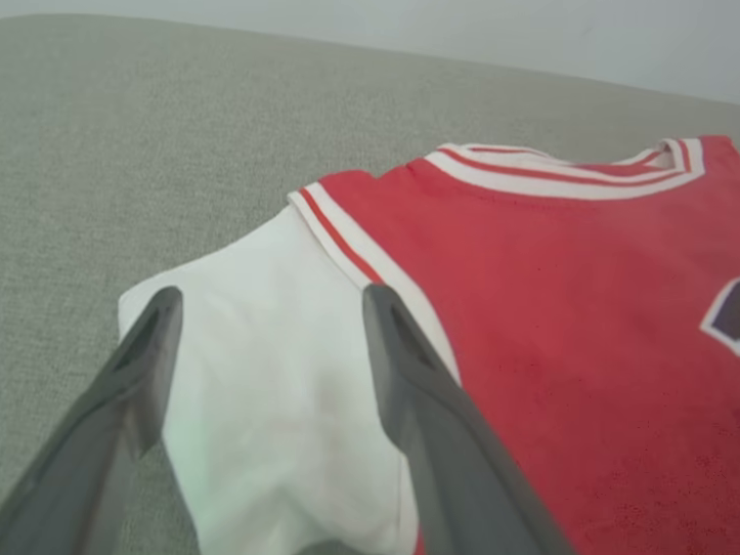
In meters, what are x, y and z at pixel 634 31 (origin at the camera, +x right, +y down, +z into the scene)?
(0.272, -0.258, 0.577)

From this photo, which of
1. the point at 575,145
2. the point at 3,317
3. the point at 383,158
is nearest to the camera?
the point at 3,317

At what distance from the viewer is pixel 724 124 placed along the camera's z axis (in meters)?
0.401

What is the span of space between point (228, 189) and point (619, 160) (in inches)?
8.82

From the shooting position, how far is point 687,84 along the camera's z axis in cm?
62.0

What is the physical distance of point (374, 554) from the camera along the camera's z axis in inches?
5.48

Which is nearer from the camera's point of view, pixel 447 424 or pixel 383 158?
pixel 447 424

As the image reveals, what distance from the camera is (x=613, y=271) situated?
20.7 centimetres

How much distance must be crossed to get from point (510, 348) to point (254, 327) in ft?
0.279

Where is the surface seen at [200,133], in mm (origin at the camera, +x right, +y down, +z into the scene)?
(-89, -77, 252)

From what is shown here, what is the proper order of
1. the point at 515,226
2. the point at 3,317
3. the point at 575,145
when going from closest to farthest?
the point at 3,317 < the point at 515,226 < the point at 575,145

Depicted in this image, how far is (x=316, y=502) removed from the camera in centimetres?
13.5

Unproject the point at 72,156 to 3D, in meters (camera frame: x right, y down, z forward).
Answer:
(-0.147, -0.061, 0.224)

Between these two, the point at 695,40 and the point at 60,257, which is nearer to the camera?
the point at 60,257

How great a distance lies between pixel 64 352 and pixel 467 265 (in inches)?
5.95

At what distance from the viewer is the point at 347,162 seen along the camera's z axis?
0.842 ft

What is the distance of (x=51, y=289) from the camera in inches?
6.70

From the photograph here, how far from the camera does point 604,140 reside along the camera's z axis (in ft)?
1.078

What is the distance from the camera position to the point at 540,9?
1.818 feet

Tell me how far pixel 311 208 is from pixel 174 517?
0.429 feet

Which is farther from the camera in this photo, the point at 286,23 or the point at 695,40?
the point at 695,40

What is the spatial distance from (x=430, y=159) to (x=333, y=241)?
0.081 m

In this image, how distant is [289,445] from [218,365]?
34mm
